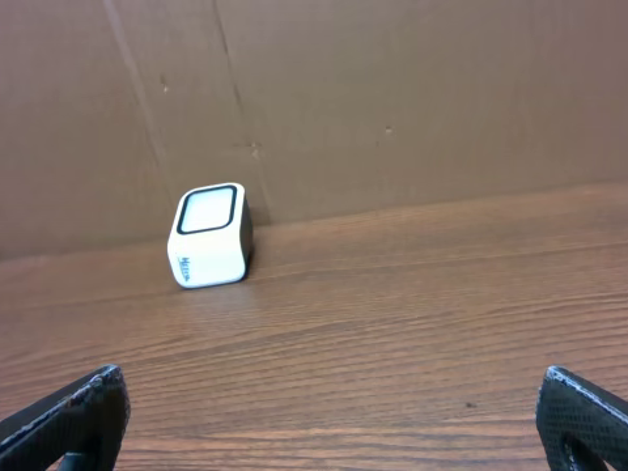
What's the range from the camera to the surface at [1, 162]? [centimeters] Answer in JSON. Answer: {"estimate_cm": 68.1}
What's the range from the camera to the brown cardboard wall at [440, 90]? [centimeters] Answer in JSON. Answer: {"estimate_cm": 55.1}
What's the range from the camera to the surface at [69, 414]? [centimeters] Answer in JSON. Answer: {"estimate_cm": 7.7}
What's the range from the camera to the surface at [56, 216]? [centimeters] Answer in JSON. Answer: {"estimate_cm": 71.2}
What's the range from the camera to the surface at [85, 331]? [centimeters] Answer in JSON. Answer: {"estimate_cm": 48.8}
